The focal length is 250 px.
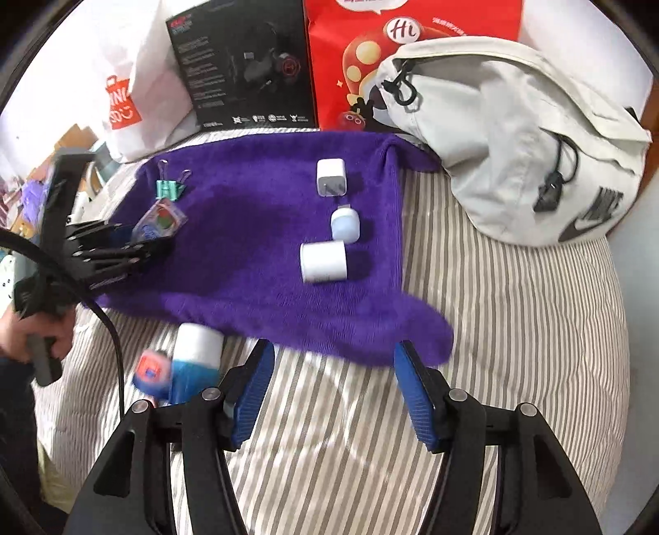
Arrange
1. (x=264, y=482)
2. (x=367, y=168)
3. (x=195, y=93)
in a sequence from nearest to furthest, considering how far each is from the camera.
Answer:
(x=264, y=482) < (x=367, y=168) < (x=195, y=93)

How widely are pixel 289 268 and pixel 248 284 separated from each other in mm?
37

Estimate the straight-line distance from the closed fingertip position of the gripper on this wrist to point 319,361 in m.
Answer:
0.048

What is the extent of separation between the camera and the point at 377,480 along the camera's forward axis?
0.129 metres

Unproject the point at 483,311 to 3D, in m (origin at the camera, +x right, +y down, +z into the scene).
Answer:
(0.122, 0.026, 0.180)

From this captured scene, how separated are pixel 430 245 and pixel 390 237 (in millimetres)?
54

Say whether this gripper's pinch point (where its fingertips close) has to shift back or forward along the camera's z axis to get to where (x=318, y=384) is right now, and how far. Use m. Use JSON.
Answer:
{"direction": "forward", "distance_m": 0.035}

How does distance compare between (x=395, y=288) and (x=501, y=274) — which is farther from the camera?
(x=501, y=274)

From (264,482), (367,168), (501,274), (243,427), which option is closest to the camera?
(243,427)

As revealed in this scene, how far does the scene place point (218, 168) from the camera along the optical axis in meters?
0.271

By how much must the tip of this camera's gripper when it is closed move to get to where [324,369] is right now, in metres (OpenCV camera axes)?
(-0.008, 0.026, 0.039)

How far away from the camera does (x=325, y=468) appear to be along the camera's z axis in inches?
5.32

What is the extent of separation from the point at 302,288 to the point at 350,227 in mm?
61

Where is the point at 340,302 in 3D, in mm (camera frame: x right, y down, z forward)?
(5, 16, 185)

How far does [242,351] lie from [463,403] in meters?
0.156

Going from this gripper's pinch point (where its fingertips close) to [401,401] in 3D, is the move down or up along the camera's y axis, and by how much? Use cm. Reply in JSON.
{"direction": "down", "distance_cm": 4.7}

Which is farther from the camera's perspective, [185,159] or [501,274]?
[185,159]

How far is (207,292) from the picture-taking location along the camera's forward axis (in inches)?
7.79

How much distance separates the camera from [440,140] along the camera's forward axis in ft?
0.549

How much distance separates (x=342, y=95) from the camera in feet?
0.789

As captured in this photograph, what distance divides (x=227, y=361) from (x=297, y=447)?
0.083 m

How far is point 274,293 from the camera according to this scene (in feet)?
0.635

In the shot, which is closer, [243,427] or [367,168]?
[243,427]

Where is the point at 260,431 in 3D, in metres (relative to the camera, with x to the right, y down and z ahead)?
(-0.052, 0.106, 0.149)

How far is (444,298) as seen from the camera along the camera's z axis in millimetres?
188

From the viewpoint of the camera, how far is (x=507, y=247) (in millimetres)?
207

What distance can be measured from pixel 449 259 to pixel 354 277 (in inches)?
3.43
